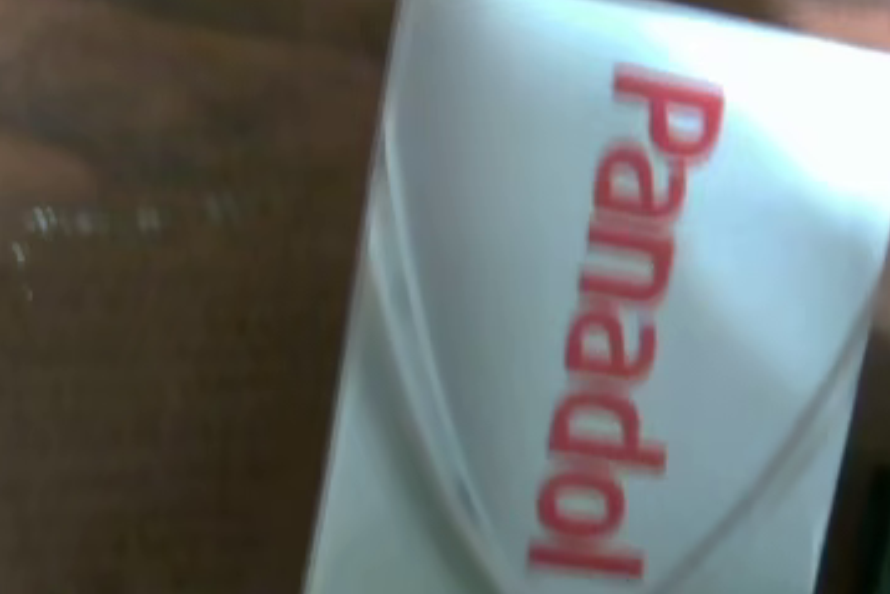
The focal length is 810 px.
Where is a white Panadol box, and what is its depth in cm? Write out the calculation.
Position in the image: (642, 150)
Opposite edges: (342, 393), (830, 490)
Span in pixels = sqrt((830 - 342)^2 + (490 - 393)^2) = 498 px
True span: about 4.8 cm
Depth = focal length * true span / span in pixels = 810 * 4.8 / 498 = 7.8 cm
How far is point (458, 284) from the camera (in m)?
0.07
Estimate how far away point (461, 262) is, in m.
0.07
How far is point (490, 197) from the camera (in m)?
0.07
